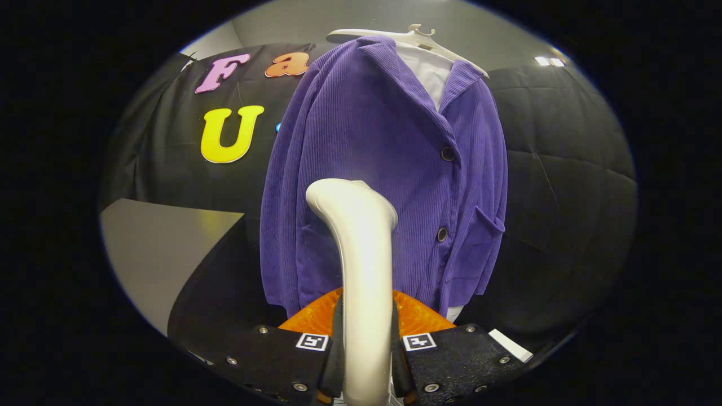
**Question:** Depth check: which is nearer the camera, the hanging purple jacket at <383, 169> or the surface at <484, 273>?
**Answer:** hanging purple jacket at <383, 169>

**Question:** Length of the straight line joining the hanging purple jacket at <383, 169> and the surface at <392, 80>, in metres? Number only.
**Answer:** 0.131

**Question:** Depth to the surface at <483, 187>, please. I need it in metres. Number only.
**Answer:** 0.243

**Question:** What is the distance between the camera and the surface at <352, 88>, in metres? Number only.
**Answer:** 0.179

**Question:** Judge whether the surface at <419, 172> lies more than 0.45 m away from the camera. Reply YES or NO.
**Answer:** NO.

